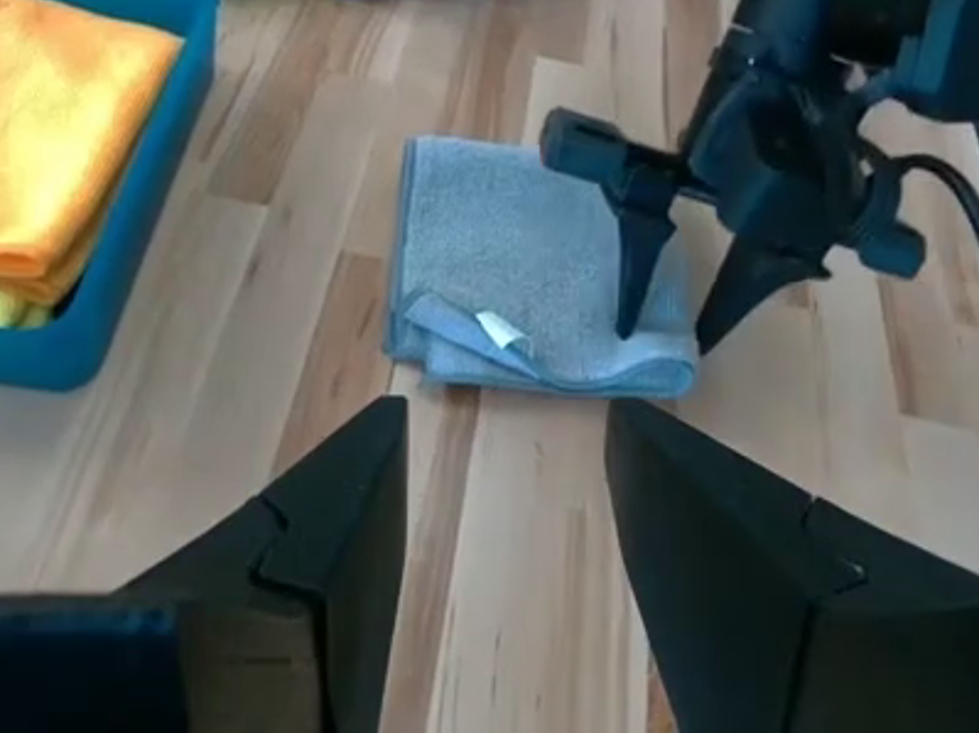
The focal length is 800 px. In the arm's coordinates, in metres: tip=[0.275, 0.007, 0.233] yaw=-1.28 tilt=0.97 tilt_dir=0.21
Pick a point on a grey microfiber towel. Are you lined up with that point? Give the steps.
Grey microfiber towel: pixel (531, 280)
Where the gripper would land if lowered straight down: (397, 709)
Error right in the image ≈ 0.061 m
Error up in the image ≈ 0.205 m
Image right, in the arm's axes = (cos(yaw), sin(yaw)) = (cos(-1.28), sin(-1.28)) = (0.287, -0.958)
Image up, in the arm's axes = (-sin(yaw), cos(yaw)) = (0.958, 0.287)
Move = error right · image right + error up · image up = 0.061 · (0.287, -0.958) + 0.205 · (0.958, 0.287) = (0.214, 0.000) m
New position = tip + move = (0.275, 0.007) + (0.214, 0.000) = (0.489, 0.007) m
Distance to move = √(0.214² + 0.000²) = 0.214 m
Lined up (within 0.02 m)? 0.214 ≥ 0.02, so no
